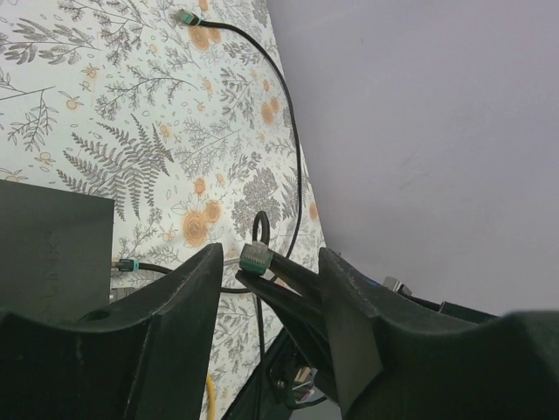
**What is the distance between the surface at (256, 260) and the surface at (516, 272), measured point to point? I need it in centimeters.**
71.7 centimeters

**Estimate how far from the lens the surface at (70, 234) is. I need it in centimeters.**
26.9 centimeters

**What's the depth of the surface at (79, 118) in this frame? I need it in centimeters.**
31.0 centimeters

**If I'm looking through this camera, how far away is the surface at (256, 260)? I need it in centimeters.**
15.2 centimeters

**Which is further into the scene, the surface at (516, 272) or the surface at (85, 292)?**
the surface at (516, 272)

**The surface at (353, 227): more than 180 centimeters from the lens or not?**
no

**Length of the straight line joining the surface at (85, 292) and the surface at (79, 118)? I need it in centimeters.**
15.6 centimeters

